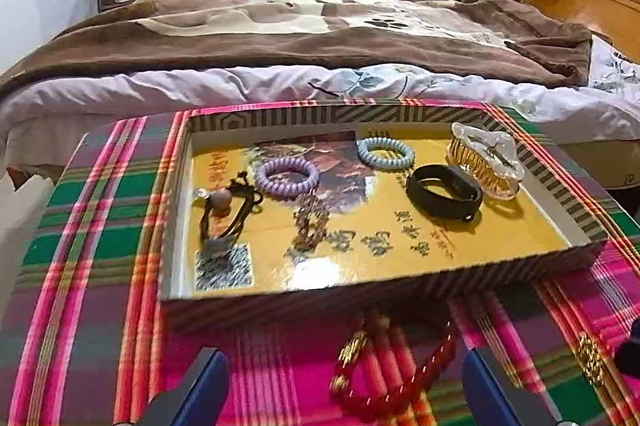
Determine whether the plaid cloth or the black wristband at (461, 205) is closer to the camera.
[A] the black wristband [B] the plaid cloth
B
How much jaw opening does the black wristband at (461, 205) require?
[A] 2.4 centimeters [B] 4.7 centimeters [C] 3.3 centimeters [D] 6.6 centimeters
D
Roughly how far is the plaid cloth at (88, 349) from the black wristband at (461, 205) in the actual scene?
[A] 115.0 centimeters [B] 28.6 centimeters [C] 57.3 centimeters
B
